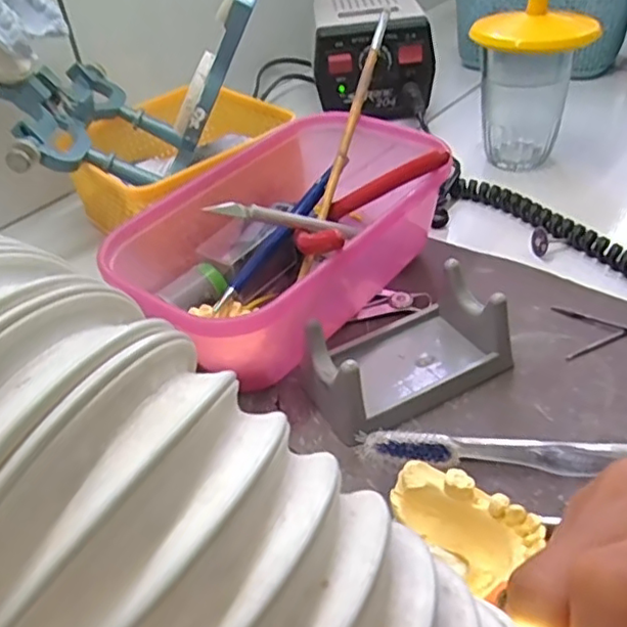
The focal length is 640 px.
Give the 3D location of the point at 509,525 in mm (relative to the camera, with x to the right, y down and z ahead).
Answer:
(66, 71, 215)

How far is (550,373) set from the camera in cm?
31.6

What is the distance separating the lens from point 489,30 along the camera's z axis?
1.418 ft

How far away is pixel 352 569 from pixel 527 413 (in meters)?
0.22

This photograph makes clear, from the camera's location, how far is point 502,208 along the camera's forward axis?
0.44 m

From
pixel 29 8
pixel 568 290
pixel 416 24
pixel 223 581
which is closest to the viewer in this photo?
pixel 223 581

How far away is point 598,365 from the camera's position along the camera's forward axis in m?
0.32

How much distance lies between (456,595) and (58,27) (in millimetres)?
426

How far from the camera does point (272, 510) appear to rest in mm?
94

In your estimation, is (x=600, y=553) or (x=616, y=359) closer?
(x=600, y=553)

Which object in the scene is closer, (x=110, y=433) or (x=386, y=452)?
(x=110, y=433)

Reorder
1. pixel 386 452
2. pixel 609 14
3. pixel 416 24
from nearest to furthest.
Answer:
1. pixel 386 452
2. pixel 416 24
3. pixel 609 14

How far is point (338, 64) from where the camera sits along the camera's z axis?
21.51 inches

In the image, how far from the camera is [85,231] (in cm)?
48.9

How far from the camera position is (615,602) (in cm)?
12.4

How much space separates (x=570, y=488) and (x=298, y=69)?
51.9 centimetres

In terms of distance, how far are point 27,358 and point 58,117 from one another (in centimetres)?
38.9

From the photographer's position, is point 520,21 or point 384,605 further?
point 520,21

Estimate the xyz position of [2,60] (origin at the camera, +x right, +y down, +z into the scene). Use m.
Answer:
(-0.190, -0.155, 0.396)

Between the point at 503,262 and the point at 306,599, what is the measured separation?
32.6 cm

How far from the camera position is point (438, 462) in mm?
254

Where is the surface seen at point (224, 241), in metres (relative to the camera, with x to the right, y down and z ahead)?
(-0.052, -0.042, 0.378)

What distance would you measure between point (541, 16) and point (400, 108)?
0.508 feet
